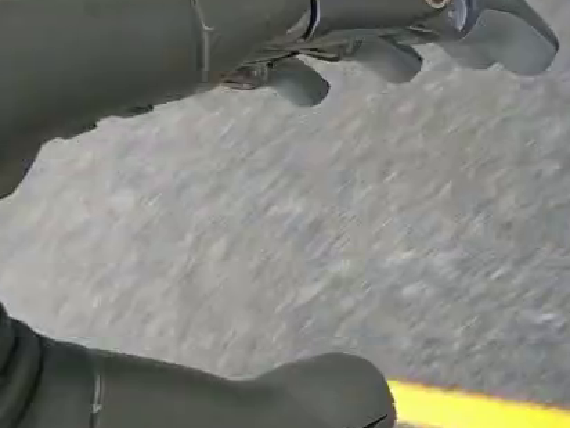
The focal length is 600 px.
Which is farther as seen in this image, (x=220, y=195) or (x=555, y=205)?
(x=220, y=195)

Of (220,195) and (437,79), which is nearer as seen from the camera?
(437,79)

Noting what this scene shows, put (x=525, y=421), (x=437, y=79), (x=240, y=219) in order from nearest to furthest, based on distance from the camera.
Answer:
(x=525, y=421)
(x=437, y=79)
(x=240, y=219)

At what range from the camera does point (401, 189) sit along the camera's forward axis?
805 millimetres

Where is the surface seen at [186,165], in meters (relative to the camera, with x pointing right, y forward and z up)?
(-0.170, 1.105, 0.087)

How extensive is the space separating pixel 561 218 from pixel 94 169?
3.086 ft

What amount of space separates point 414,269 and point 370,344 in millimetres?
119

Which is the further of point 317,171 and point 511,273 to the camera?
point 317,171

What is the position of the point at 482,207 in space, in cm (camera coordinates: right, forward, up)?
(25.0, 72.3, 0.9)

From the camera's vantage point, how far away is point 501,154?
0.717 metres

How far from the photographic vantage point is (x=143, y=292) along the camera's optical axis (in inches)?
43.67

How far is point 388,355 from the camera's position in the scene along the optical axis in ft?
2.546

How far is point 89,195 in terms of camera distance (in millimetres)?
1269

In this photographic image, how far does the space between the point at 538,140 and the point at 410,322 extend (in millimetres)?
284

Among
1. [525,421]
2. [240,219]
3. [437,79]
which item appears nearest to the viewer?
[525,421]

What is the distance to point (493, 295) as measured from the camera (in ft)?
2.279

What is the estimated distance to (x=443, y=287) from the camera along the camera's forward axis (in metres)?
0.739

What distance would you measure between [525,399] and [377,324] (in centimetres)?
21.8

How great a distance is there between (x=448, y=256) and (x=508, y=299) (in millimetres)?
96

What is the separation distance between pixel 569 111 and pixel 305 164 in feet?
1.323

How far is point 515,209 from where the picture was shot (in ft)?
2.276

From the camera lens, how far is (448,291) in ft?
2.409

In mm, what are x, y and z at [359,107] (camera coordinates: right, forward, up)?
(112, 876, 159)
